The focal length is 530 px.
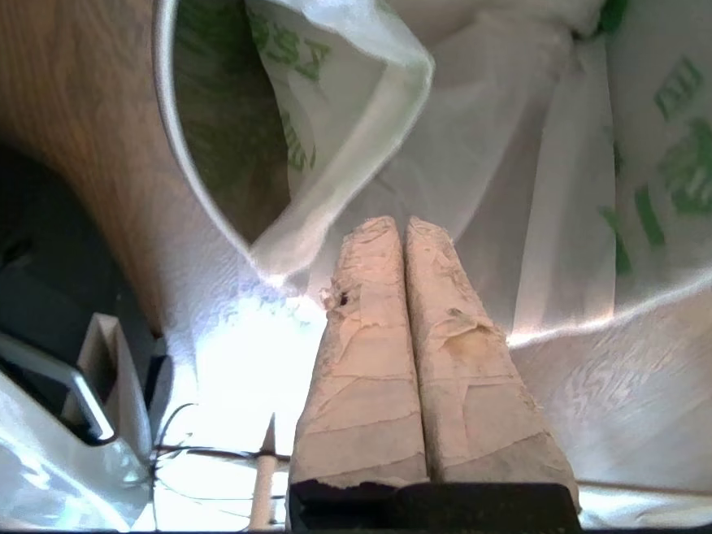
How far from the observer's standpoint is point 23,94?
46.7 cm

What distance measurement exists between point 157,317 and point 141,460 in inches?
7.30

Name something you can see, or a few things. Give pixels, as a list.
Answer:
- bag [644,157]

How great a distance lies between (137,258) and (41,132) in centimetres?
18.1

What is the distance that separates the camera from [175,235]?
0.598 meters

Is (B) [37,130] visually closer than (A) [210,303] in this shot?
Yes

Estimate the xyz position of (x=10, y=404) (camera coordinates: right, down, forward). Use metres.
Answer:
(-0.286, 0.114, 0.431)

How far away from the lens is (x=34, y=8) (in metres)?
0.409

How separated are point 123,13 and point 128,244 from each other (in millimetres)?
275

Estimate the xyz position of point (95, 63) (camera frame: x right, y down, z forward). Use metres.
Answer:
(-0.223, -0.174, 0.445)

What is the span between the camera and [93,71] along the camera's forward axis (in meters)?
0.450

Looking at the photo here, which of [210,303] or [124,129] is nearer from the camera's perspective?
[124,129]

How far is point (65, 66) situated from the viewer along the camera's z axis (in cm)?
44.6

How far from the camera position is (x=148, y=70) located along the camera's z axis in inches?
17.71

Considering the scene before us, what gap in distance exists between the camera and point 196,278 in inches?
25.81

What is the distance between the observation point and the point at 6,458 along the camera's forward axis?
460 mm

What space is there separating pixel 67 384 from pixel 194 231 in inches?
8.36
